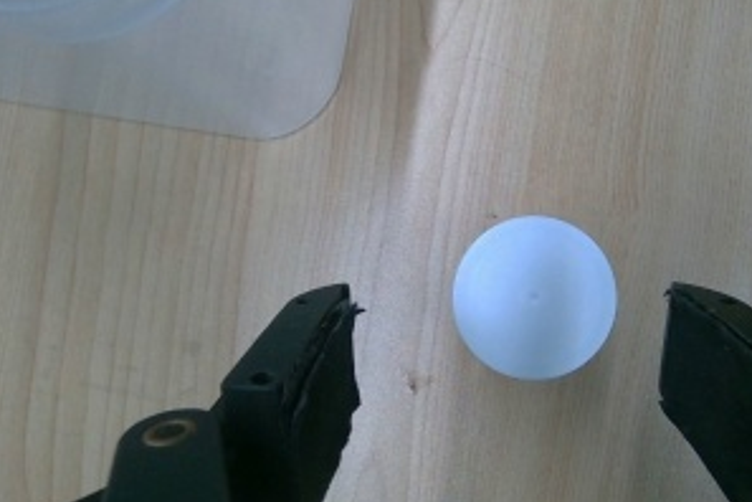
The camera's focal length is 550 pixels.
For a 0.08 metres opening, is the white disc narrow enough? Format: JSON
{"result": true}
Depth estimate for the white disc, please. Measure in meters. Format: JSON
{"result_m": 0.134}
